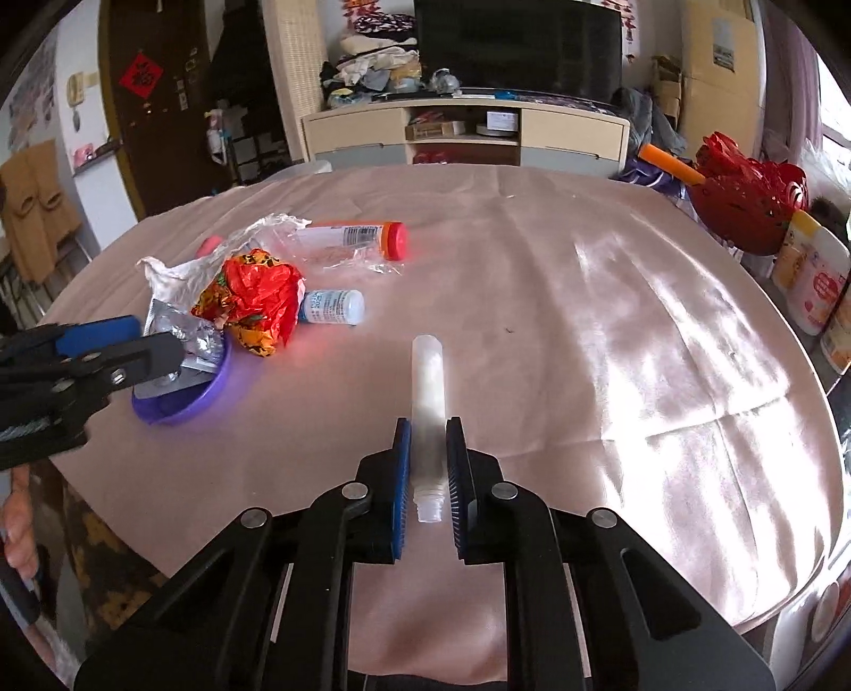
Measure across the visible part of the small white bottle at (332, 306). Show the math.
Physical size: about 1.9 cm
Endpoints: (331, 324), (333, 289)
Size in pixels = sqrt((333 - 331)^2 + (324 - 289)^2) = 35 px
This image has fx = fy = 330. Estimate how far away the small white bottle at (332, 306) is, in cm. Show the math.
Distance from the camera = focal length * physical size / size in pixels = 330 * 1.9 / 35 = 17.9 cm
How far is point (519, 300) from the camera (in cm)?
18.4
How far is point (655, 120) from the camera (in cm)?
93.6
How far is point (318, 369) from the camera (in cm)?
15.7
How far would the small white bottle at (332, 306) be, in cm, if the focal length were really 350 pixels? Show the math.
Distance from the camera = focal length * physical size / size in pixels = 350 * 1.9 / 35 = 19.0 cm
